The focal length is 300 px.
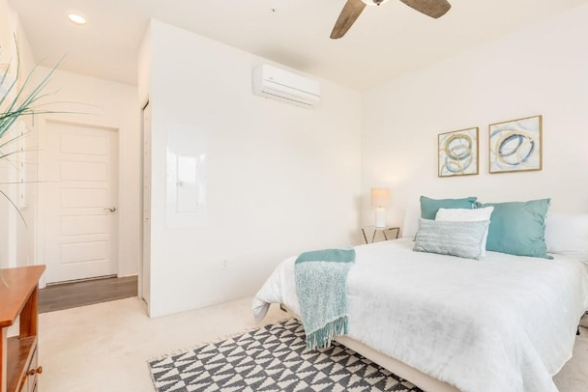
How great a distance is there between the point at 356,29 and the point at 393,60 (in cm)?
82

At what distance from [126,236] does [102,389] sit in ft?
8.99

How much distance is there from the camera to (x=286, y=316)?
2641 millimetres

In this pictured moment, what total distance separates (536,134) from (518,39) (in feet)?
3.11

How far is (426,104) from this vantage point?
3639mm

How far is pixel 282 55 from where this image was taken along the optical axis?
11.1 ft

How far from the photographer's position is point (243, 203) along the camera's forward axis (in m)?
3.24

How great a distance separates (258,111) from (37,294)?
255 cm

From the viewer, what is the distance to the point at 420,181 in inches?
145

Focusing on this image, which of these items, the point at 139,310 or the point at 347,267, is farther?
the point at 139,310

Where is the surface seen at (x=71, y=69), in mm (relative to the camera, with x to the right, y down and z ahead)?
(-2667, -1518, 3548)

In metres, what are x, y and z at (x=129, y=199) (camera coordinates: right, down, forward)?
(-2.26, 0.05, 4.06)

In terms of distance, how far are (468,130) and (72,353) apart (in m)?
4.02

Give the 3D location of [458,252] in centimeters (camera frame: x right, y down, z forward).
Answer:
(125, 43, 227)

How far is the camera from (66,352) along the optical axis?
6.57ft

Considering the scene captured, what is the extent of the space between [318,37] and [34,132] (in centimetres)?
331

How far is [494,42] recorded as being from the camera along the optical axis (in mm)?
3050

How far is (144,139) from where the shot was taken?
3.13m

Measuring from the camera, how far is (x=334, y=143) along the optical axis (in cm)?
413

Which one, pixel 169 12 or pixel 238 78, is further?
pixel 238 78

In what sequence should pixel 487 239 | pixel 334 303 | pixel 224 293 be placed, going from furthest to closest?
pixel 224 293, pixel 487 239, pixel 334 303

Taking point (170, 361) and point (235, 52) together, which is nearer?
point (170, 361)

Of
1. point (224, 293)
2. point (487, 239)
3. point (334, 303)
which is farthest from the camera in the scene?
point (224, 293)
